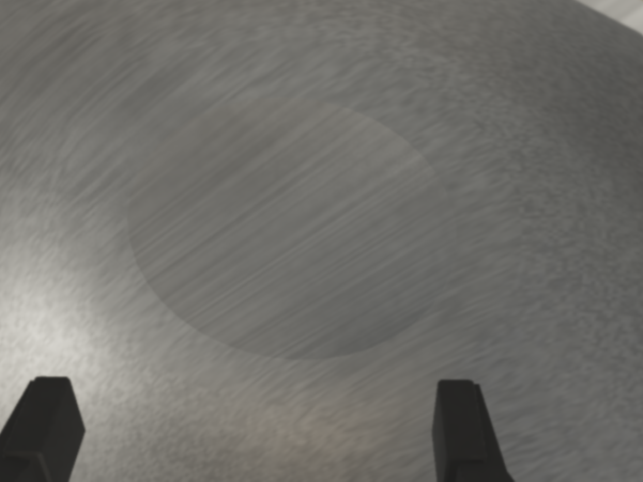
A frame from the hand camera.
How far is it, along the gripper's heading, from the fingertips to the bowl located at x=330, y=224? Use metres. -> The bowl located at x=330, y=224 is 0.05 metres ahead.
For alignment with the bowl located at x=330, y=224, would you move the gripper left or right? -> Confirmed: right.
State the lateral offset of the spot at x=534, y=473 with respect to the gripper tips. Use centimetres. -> Maybe 6 centimetres to the right.
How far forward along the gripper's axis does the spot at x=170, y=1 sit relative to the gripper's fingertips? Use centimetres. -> Around 4 centimetres forward.
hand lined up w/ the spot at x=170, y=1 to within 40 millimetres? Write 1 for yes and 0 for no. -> 0
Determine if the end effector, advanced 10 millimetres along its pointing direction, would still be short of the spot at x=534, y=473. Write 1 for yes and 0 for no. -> 1
